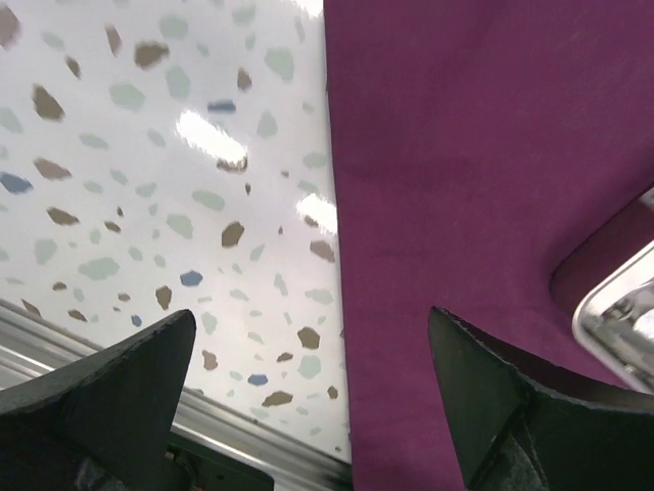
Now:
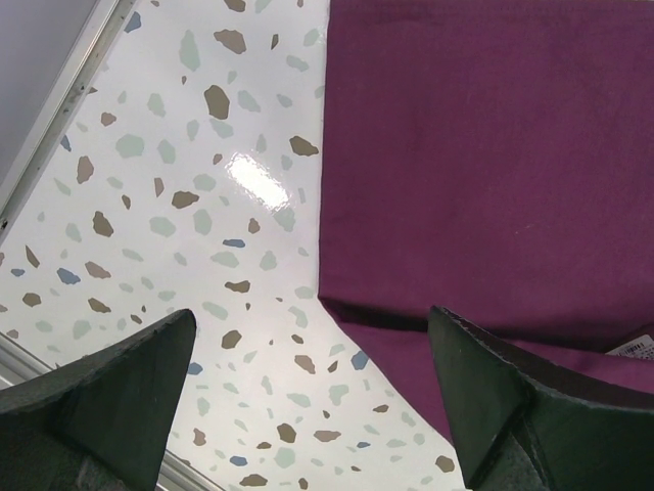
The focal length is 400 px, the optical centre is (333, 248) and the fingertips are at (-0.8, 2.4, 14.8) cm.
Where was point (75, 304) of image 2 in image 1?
[31, 219]
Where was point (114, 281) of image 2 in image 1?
[77, 181]
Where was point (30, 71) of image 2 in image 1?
out of view
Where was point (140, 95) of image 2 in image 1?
out of view
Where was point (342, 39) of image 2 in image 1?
out of view
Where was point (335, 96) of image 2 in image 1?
out of view
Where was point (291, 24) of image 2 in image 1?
out of view
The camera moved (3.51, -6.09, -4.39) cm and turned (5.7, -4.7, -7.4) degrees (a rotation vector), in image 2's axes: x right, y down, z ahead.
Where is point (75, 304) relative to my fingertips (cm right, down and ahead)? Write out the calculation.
In image 1: (31, 219)
Lens distortion: small
Corrected for the turn = (31, 219) rotated by (-5.7, 4.7, 7.4) degrees = (85, 225)
Shift in y = 225 - 304 = -79 px
Pixels from centre = 225 - 248 = -23 px
Depth = (focal length * move down - pixels from centre * move ahead) / shift = (400 * (-6.09) - (-23) * (-4.39)) / (-79) = (-2436 - 100.97) / (-79) = -2536.97 / (-79) = 32.1 cm
Right of the camera: about -21.0 cm
Down from the camera: about 4.5 cm
Offset = (right, down, depth) - fingertips = (-21.0, 4.5, 32.1) - (-0.8, 2.4, 14.8) = (-20.2, 2.1, 17.3) cm
Between the fingers? no
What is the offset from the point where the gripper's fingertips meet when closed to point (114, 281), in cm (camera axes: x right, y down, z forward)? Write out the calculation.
In image 1: (77, 181)
Lens distortion: small
Corrected for the turn = (77, 181) rotated by (-5.7, 4.7, 7.4) degrees = (132, 195)
Shift in y = 195 - 281 = -86 px
Pixels from centre = 195 - 248 = -53 px
Depth = (focal length * move down - pixels from centre * move ahead) / shift = (400 * (-6.09) - (-53) * (-4.39)) / (-86) = (-2436 - 232.67) / (-86) = -2668.67 / (-86) = 31.0 cm
Right of the camera: about -17.2 cm
Down from the camera: about 2.6 cm
Offset = (right, down, depth) - fingertips = (-17.2, 2.6, 31.0) - (-0.8, 2.4, 14.8) = (-16.4, 0.2, 16.2) cm
Between the fingers? no
